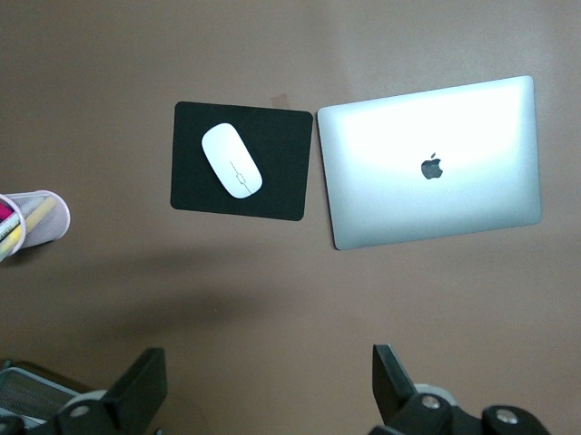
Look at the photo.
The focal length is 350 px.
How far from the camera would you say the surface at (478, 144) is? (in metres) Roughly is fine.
0.50

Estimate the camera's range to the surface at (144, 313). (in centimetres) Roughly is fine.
57

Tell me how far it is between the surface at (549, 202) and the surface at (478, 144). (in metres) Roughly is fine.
0.14

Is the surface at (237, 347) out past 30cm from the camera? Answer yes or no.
Yes.

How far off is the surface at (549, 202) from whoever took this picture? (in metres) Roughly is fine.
0.51

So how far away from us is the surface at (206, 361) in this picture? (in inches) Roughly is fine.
23

